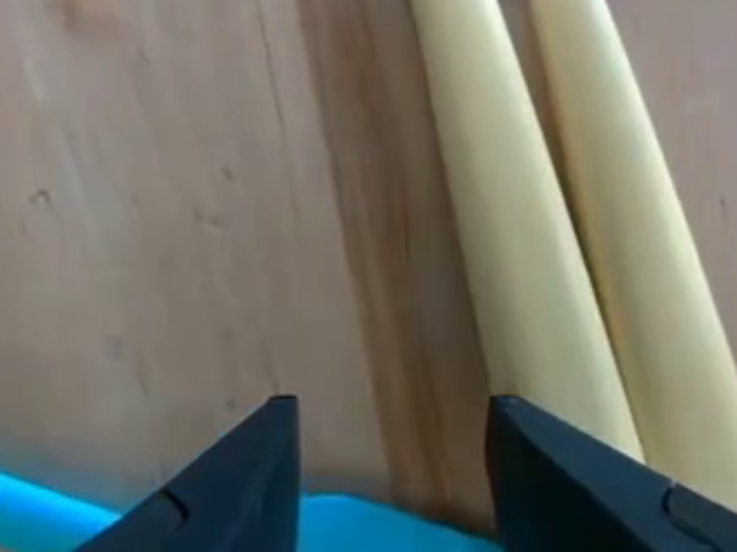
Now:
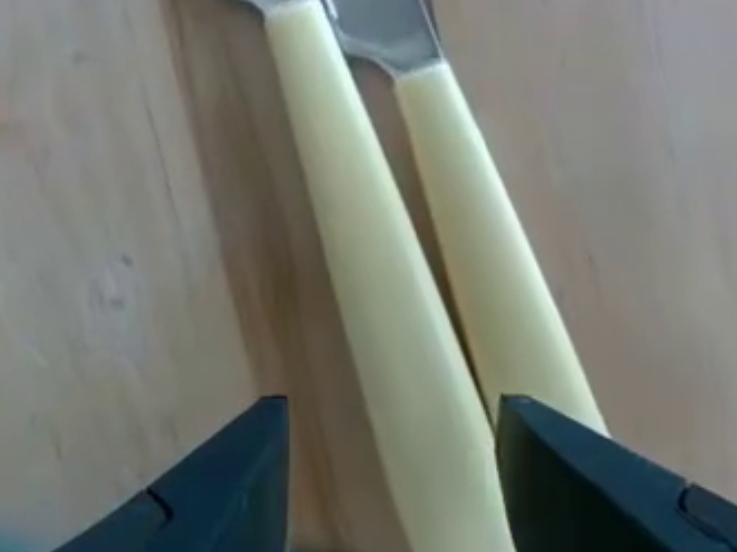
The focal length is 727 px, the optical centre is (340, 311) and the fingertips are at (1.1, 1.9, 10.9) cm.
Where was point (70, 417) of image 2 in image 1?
[158, 346]
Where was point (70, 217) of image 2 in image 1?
[166, 123]
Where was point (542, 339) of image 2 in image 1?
[678, 288]
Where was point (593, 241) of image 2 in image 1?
[730, 180]
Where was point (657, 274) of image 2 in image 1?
out of view
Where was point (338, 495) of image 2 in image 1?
[443, 440]
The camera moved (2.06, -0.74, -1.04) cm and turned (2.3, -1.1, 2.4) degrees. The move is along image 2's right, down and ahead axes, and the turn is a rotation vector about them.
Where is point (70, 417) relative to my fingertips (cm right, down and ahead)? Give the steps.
In image 1: (158, 346)
Lens distortion: small
Corrected for the turn = (158, 346) rotated by (-2.3, 1.1, -2.4) degrees = (174, 382)
Parallax in x = 174 − 70 = 104 px
Pixels from centre = 174 − 340 = -166 px
Depth = (focal length × move right − pixels from centre × move ahead) ÷ parallax = (727 × 2.06 − (-166) × (-1.04)) ÷ 104 = (1497.62 − 172.64) ÷ 104 = 1324.98 ÷ 104 = 12.7 cm
Right of the camera = (x − centre x) × depth ÷ focal length = (70 − 340) × 12.7 ÷ 727 = -4.7 cm
Down from the camera = (y − centre y) × depth ÷ focal length = (417 − 311) × 12.7 ÷ 727 = 1.9 cm
From the fingertips = (right, down, depth) − fingertips = (-4.7, 1.9, 12.7) − (1.1, 1.9, 10.9) = (-5.8, 0.0, 1.8) cm
Between the fingers? no
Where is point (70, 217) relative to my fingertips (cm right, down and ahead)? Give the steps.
In image 1: (166, 123)
Lens distortion: small
Corrected for the turn = (166, 123) rotated by (-2.3, 1.1, -2.4) degrees = (175, 162)
Parallax in x = 175 − 70 = 105 px
Pixels from centre = 175 − 340 = -165 px
Depth = (focal length × move right − pixels from centre × move ahead) ÷ parallax = (727 × 2.06 − (-165) × (-1.04)) ÷ 105 = (1497.62 − 171.6) ÷ 105 = 1326.02 ÷ 105 = 12.6 cm
Right of the camera = (x − centre x) × depth ÷ focal length = (70 − 340) × 12.6 ÷ 727 = -4.7 cm
Down from the camera = (y − centre y) × depth ÷ focal length = (217 − 311) × 12.6 ÷ 727 = -1.6 cm
From the fingertips = (right, down, depth) − fingertips = (-4.7, -1.6, 12.6) − (1.1, 1.9, 10.9) = (-5.8, -3.5, 1.7) cm
Between the fingers? no
